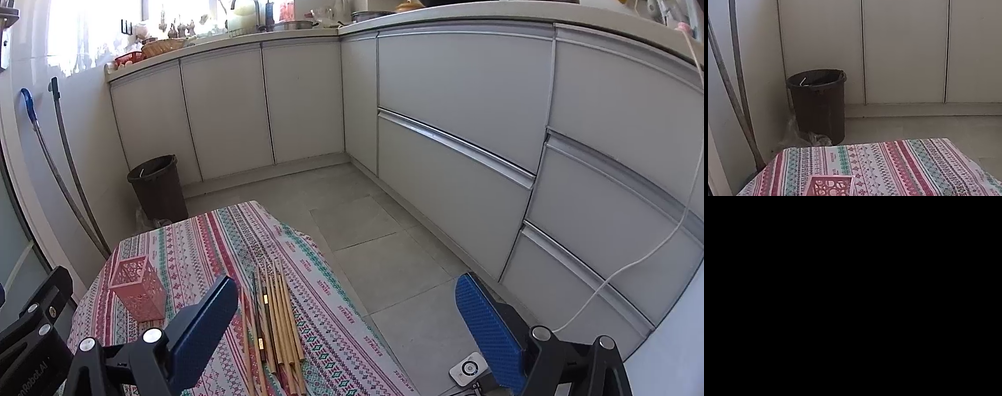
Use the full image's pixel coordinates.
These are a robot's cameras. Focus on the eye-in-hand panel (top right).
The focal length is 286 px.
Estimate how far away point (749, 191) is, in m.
0.57
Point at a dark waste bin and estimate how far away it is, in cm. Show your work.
Position in the image: (817, 105)
Endpoints: (792, 105), (845, 107)
Apparent size = sqrt((845 - 792)^2 + (107 - 105)^2) = 53 px
Real size: about 22.3 cm
Distance = focal length * real size / apparent size = 286 * 22.3 / 53 = 120.3 cm
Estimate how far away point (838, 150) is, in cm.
69.9
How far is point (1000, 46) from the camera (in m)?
1.29
